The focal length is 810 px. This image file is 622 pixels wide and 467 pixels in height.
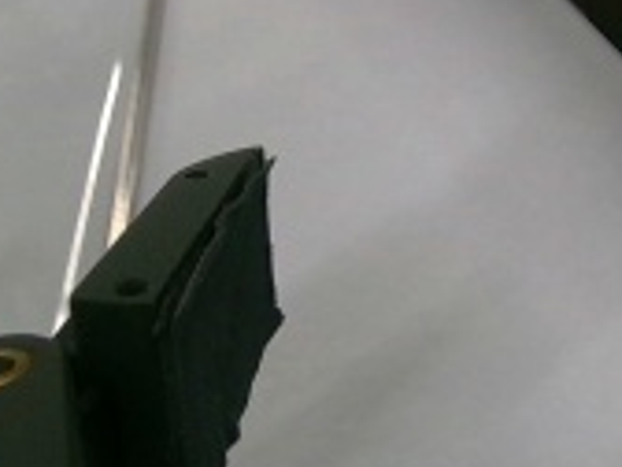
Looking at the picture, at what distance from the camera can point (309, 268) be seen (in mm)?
164

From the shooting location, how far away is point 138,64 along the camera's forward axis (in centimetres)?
18.3

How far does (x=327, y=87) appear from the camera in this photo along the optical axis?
0.588 feet

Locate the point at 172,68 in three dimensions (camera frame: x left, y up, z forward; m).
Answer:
(0.030, 0.037, 0.182)

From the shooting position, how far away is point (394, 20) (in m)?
0.185

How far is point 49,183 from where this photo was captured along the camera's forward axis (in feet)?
0.568

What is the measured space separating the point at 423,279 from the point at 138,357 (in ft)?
0.324

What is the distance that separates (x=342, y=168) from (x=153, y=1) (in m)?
0.061

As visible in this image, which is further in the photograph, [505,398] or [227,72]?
[227,72]

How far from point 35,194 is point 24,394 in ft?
0.367

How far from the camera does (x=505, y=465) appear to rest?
0.149 m

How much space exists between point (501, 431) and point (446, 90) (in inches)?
2.93

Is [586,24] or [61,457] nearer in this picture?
[61,457]

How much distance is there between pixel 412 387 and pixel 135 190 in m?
0.069

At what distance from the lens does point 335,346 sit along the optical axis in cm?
15.8

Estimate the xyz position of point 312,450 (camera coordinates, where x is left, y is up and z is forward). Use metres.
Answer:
(-0.001, -0.039, 0.152)

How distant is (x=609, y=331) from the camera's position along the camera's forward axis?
156 millimetres

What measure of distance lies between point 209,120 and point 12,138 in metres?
0.040

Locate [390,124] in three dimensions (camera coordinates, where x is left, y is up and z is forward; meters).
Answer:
(-0.018, 0.024, 0.175)

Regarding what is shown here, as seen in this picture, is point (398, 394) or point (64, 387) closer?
point (64, 387)

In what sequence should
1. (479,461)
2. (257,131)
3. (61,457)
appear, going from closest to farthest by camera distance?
(61,457) < (479,461) < (257,131)

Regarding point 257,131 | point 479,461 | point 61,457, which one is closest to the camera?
point 61,457

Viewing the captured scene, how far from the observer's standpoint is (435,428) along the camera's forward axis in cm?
15.2
